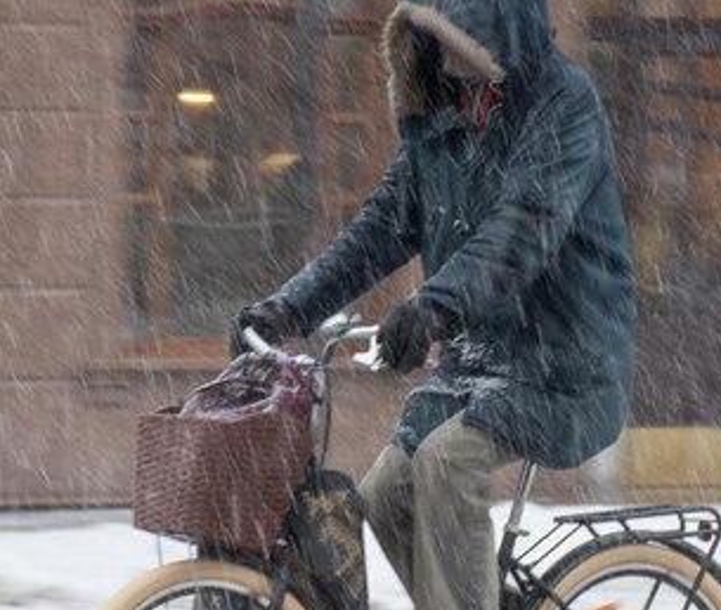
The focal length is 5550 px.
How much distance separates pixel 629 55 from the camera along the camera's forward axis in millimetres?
31528

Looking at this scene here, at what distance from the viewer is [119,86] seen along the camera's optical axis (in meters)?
30.1

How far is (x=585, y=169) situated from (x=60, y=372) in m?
18.2

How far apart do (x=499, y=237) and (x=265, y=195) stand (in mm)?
19386

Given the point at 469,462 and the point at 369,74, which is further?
the point at 369,74

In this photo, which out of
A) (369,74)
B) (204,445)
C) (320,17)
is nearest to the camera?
(204,445)

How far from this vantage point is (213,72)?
100 ft

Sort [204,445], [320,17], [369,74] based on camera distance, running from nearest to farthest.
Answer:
[204,445]
[320,17]
[369,74]

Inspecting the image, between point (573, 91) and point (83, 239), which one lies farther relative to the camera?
point (83, 239)

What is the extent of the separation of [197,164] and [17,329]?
1678mm

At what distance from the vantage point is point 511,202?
37.9 feet

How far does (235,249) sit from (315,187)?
16.4 ft

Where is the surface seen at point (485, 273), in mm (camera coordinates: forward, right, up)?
(11405, 258, 66)

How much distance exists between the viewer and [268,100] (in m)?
30.8

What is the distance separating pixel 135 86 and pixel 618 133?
2904 millimetres

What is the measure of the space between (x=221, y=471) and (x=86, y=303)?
18.8 metres

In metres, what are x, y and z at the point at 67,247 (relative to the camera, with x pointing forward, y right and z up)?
(29.90, -1.58, 0.31)

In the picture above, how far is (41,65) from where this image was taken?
2978 cm

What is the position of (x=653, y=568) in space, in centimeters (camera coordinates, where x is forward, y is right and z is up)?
(1237, 65, -59)

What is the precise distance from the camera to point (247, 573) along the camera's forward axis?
11.5 m

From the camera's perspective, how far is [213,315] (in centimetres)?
3084

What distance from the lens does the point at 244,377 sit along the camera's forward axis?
11467 mm

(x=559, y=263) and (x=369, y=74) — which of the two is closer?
(x=559, y=263)
